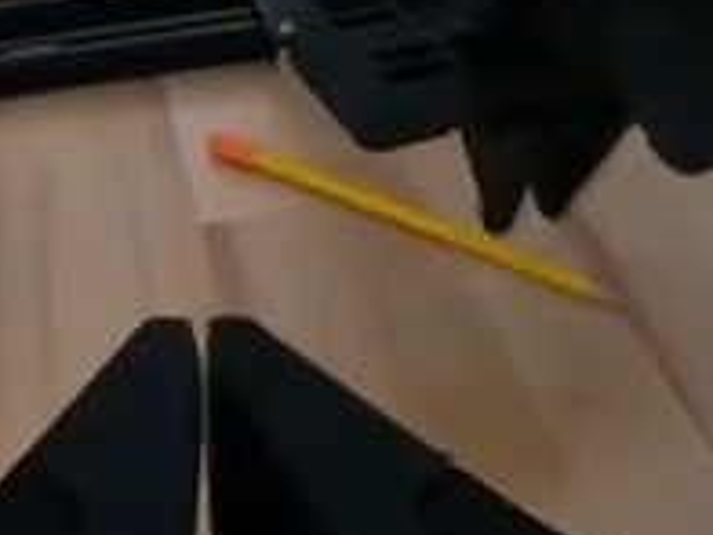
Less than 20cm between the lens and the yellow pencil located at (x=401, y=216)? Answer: no
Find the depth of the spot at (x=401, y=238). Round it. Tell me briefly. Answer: The estimated depth of the spot at (x=401, y=238) from the camera is 48cm.
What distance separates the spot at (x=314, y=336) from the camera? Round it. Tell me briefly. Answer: The spot at (x=314, y=336) is at a depth of 44cm.
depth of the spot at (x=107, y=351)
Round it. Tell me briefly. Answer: Measured from the camera, the spot at (x=107, y=351) is 43cm away.
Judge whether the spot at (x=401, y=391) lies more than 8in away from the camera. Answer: yes
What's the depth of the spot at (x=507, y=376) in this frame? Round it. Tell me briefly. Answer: Seen from the camera, the spot at (x=507, y=376) lies at a depth of 43cm.
